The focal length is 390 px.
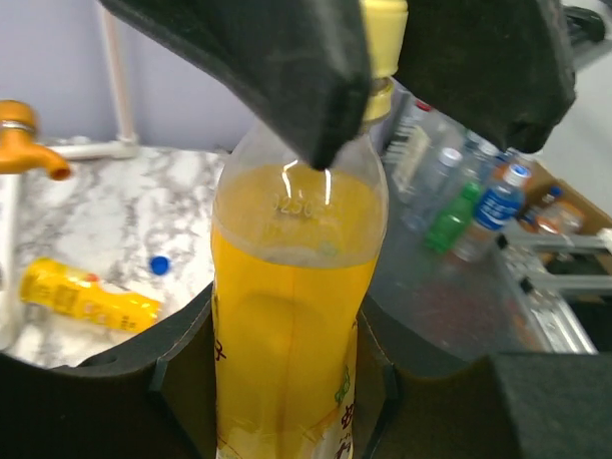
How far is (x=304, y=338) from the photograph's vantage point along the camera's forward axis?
0.300 ft

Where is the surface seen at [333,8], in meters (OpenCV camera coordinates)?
(0.003, -0.023, 0.041)

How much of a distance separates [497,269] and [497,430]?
0.843 meters

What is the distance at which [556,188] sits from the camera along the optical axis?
53.57 inches

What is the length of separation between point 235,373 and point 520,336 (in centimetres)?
72.6

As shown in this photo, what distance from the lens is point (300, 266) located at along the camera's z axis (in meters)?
0.083

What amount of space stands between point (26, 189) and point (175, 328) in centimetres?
74.9

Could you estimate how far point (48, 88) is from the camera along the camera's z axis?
2.432ft

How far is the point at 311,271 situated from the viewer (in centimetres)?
8.4

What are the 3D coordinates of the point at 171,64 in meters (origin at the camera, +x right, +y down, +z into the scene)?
(-0.256, -0.313, 0.748)

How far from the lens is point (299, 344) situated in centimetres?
9.2

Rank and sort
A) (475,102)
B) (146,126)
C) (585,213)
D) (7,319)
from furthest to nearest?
(585,213), (146,126), (7,319), (475,102)

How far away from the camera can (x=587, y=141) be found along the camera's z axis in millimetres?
2326

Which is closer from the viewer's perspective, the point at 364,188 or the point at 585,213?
the point at 364,188

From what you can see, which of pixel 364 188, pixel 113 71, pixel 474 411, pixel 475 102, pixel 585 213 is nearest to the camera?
pixel 474 411

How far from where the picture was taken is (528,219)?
137.1 cm

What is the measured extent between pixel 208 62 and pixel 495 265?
0.840m

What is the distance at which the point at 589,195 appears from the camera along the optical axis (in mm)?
2303

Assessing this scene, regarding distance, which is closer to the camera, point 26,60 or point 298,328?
point 298,328

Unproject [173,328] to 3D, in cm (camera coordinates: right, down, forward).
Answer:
(-3.1, 2.3, 9.2)

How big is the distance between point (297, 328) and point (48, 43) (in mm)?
822

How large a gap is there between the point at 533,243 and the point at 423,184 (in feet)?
0.943

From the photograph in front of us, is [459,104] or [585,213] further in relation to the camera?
[585,213]
